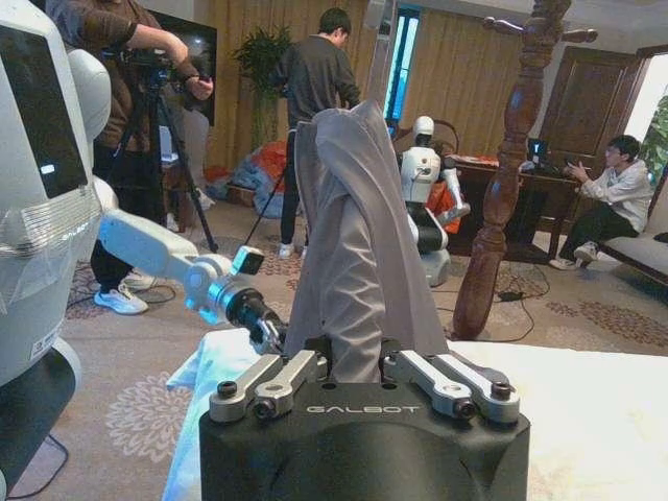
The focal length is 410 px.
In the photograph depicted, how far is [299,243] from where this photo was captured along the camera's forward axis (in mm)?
3299

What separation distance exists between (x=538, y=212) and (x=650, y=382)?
3276 mm

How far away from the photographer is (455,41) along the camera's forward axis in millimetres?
4788

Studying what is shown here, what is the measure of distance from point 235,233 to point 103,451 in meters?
2.294

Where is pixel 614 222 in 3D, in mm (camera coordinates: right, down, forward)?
(2459, -277, 3491)

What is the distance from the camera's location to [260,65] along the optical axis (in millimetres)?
4414

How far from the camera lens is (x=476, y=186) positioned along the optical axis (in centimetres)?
338.4

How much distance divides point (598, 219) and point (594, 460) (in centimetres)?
345.6

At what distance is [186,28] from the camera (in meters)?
3.658

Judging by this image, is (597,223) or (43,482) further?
(597,223)

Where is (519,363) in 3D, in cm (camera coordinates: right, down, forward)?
(44.2, 25.4, 94.5)

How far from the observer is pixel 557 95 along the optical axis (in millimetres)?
4530

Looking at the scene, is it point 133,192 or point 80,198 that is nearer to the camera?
point 80,198

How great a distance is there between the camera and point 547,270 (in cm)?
361.3

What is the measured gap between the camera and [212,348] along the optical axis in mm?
883

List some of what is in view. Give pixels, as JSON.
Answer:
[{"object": "clothes", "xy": [354, 231]}]

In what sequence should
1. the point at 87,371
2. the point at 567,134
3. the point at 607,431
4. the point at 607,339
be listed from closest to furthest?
the point at 607,431, the point at 87,371, the point at 607,339, the point at 567,134

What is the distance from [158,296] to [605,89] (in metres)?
5.007
